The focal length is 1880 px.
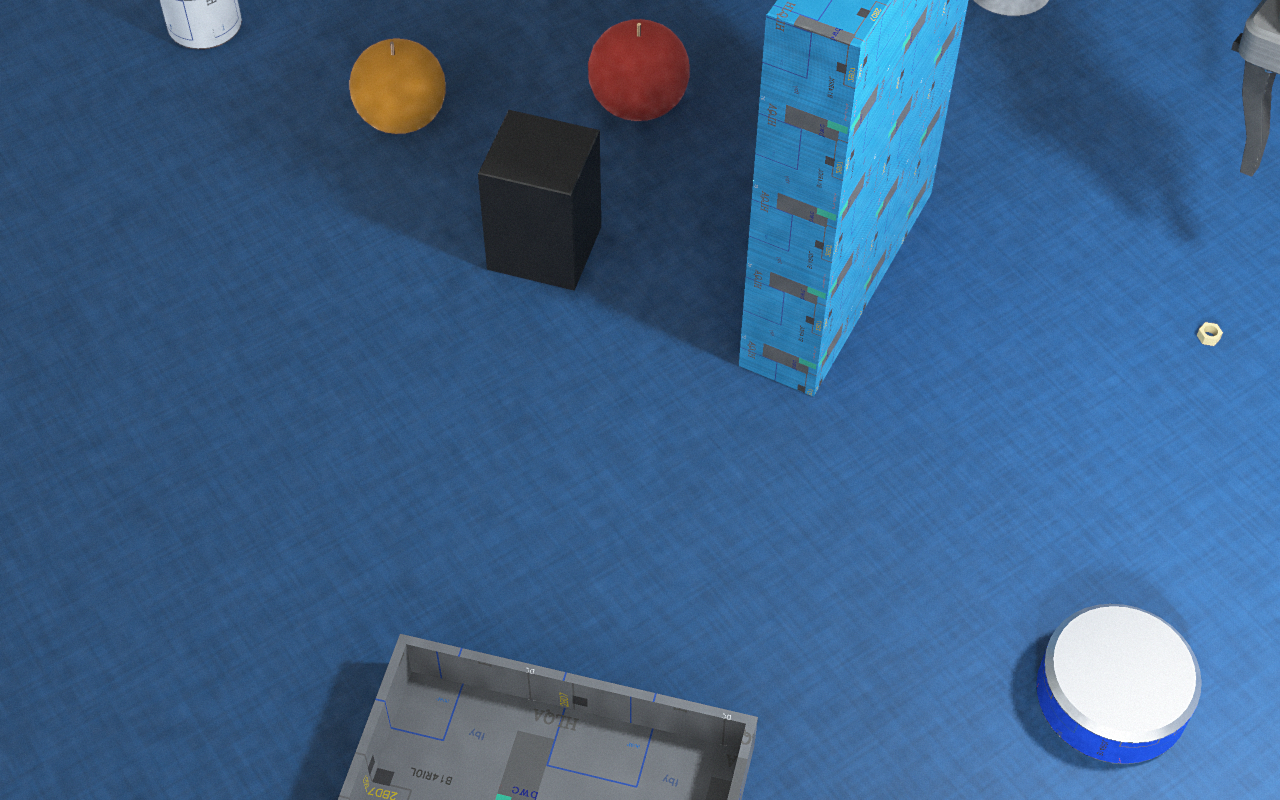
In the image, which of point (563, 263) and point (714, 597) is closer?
point (714, 597)

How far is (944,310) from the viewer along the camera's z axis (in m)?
1.219

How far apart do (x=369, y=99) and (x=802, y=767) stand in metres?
0.541

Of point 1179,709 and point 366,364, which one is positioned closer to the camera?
point 1179,709

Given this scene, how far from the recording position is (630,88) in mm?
1271

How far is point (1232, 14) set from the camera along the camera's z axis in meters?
1.383

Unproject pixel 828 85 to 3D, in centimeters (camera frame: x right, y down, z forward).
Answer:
(9.7, -16.2, 96.7)

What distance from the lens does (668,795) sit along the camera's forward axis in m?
1.017

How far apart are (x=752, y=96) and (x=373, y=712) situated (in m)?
0.547

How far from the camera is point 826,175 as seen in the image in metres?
1.019

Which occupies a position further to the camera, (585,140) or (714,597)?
(585,140)

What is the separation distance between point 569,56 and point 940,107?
0.982 ft

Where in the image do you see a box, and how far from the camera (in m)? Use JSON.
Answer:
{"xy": [839, 168], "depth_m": 1.010}

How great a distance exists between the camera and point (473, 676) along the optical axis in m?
1.046

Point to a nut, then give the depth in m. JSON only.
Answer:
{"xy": [1212, 330], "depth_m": 1.207}

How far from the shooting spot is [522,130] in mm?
1182

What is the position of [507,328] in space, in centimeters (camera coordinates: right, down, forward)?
(-8.5, -4.6, 120.9)

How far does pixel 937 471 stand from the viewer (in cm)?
114.5

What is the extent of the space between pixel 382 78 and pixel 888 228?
355 millimetres
